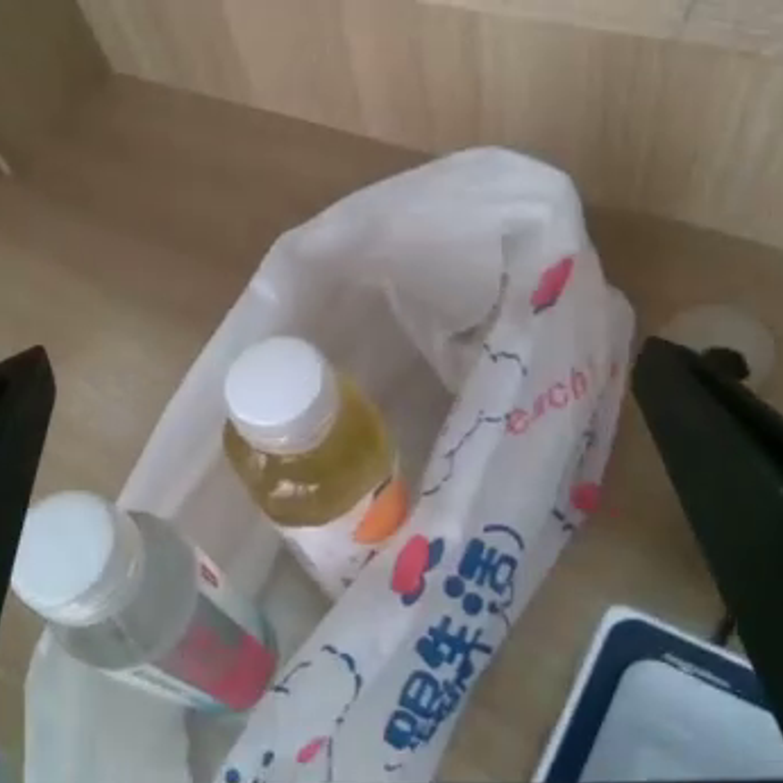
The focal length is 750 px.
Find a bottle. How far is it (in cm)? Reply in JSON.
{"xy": [307, 434], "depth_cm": 26.3}
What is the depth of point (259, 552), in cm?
40.6
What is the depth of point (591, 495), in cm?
38.1
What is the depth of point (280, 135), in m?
0.611
